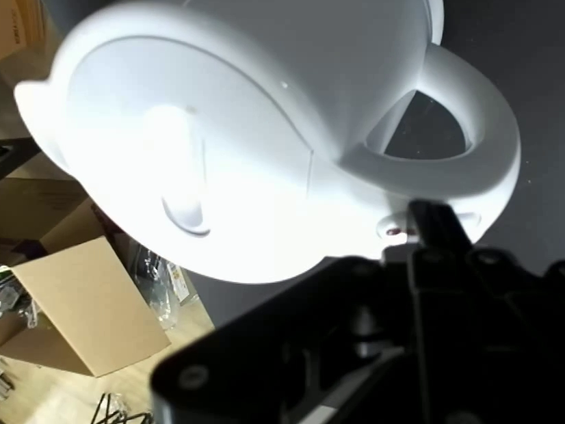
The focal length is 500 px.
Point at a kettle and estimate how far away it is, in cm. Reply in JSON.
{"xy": [319, 21], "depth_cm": 17.7}
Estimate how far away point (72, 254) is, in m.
1.50
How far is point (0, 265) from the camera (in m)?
1.47
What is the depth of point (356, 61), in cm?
18.5
